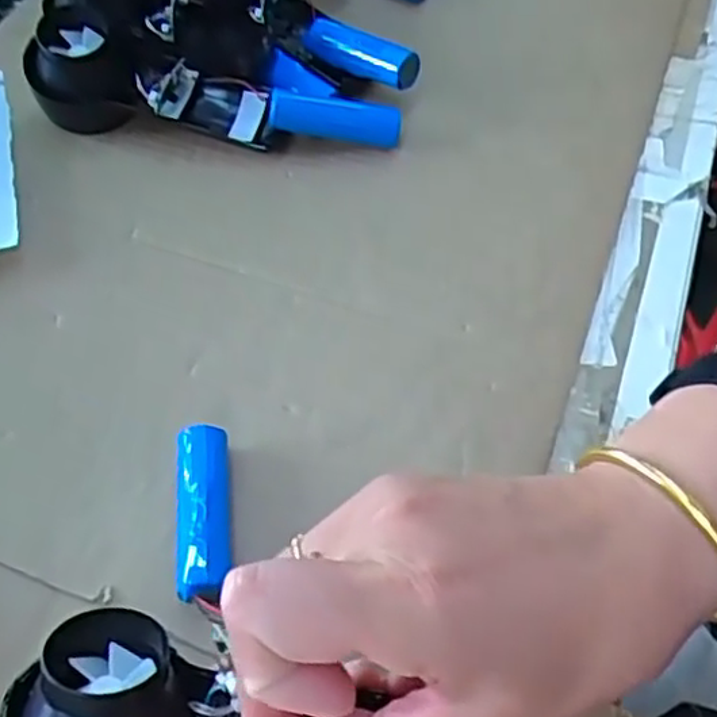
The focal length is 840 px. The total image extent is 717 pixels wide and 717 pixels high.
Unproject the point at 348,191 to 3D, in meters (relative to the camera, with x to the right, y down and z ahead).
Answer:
(-0.006, -0.092, 0.463)

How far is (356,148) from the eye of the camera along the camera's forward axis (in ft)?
1.562

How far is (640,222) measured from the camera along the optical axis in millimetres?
449

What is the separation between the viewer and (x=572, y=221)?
45.3 cm

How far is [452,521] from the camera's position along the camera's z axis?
222 mm

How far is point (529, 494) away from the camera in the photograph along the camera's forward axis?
0.798 ft

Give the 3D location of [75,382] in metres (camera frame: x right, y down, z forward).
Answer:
(-0.135, 0.011, 0.402)

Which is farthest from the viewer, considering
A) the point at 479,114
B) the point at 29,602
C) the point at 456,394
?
the point at 479,114

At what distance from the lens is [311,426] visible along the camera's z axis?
0.387m

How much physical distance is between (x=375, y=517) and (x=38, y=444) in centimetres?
21.8

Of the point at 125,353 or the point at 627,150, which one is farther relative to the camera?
the point at 627,150

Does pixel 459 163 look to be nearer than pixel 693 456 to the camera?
No

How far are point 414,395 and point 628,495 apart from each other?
0.161 meters

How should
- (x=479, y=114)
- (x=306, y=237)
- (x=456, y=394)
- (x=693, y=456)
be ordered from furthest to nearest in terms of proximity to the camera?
(x=479, y=114)
(x=306, y=237)
(x=456, y=394)
(x=693, y=456)

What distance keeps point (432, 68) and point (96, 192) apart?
8.34 inches

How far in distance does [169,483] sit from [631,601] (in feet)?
0.690

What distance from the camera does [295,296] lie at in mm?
427

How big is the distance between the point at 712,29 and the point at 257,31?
284 millimetres

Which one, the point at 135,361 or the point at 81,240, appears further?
the point at 81,240

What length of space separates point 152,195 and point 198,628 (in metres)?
0.239

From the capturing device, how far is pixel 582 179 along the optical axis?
48.2cm

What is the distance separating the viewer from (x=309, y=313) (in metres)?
0.422

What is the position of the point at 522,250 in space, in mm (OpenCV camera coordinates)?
(85, -56, 435)
